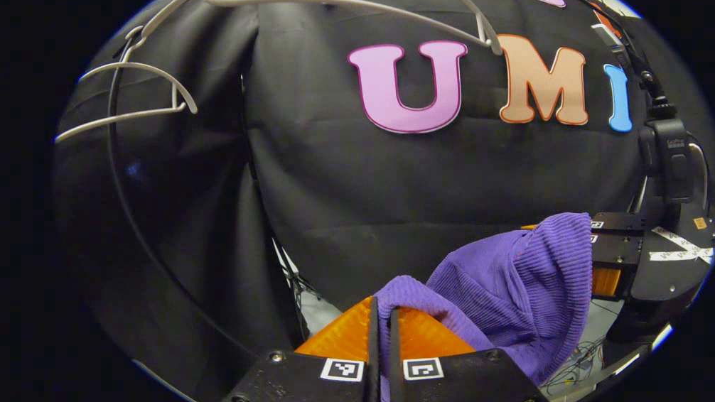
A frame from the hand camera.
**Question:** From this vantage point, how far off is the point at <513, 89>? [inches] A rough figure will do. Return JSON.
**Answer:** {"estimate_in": 16}

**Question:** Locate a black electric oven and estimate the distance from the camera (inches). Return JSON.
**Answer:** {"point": null, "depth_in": null}

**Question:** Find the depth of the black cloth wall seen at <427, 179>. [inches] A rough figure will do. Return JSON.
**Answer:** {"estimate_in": 23}

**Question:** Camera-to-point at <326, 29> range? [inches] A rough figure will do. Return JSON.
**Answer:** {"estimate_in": 18}

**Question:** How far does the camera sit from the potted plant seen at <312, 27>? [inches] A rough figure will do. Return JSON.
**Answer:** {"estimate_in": null}

